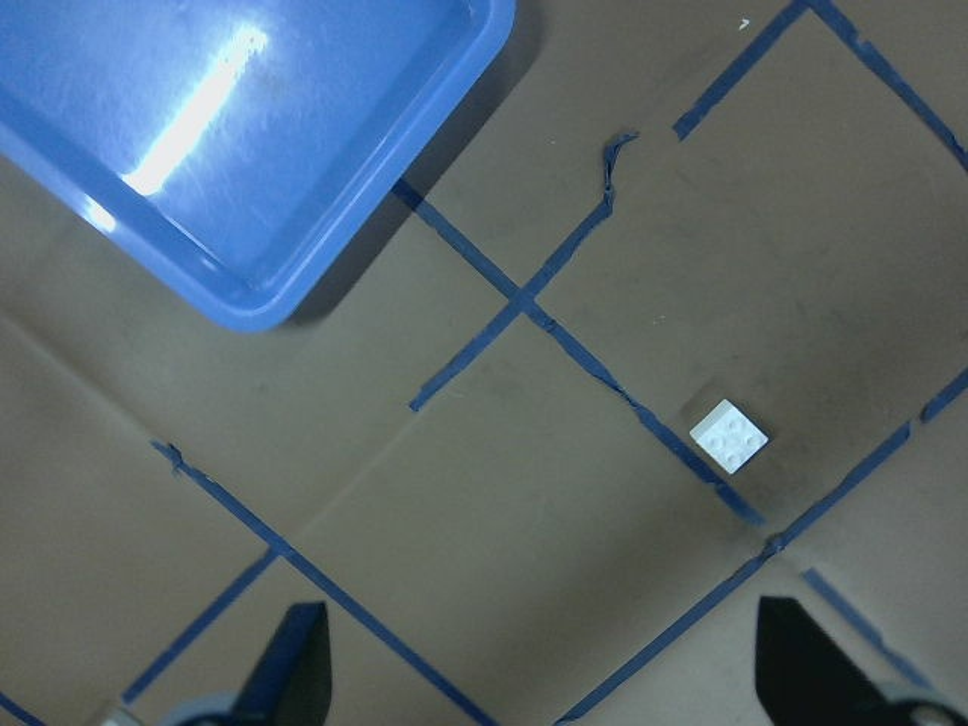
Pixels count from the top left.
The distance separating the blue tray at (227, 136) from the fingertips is 15 in.
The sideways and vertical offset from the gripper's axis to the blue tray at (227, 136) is 7 in left and 7 in up.
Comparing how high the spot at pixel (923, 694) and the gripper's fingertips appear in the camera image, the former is lower.
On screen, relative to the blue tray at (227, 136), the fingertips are lower.
